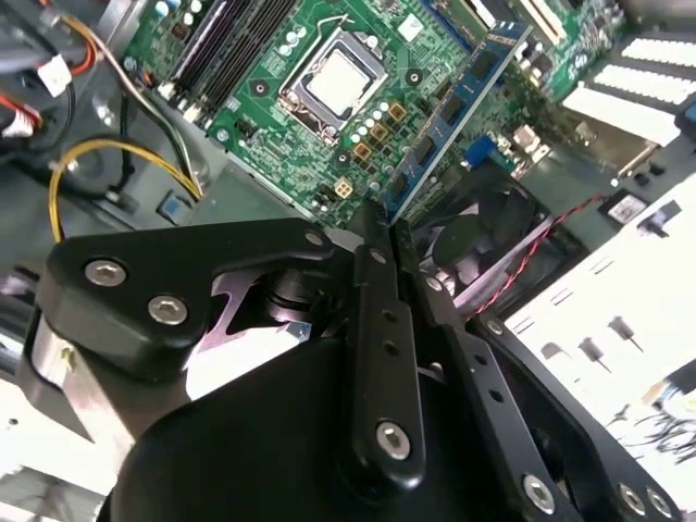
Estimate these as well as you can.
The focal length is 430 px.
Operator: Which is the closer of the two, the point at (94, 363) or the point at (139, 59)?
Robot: The point at (94, 363)
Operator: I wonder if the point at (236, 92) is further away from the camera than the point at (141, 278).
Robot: Yep
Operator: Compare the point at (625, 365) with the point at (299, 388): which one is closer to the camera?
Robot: The point at (299, 388)
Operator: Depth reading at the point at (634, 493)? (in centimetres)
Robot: 7.7 cm
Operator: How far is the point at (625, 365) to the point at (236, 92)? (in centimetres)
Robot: 47.8 cm
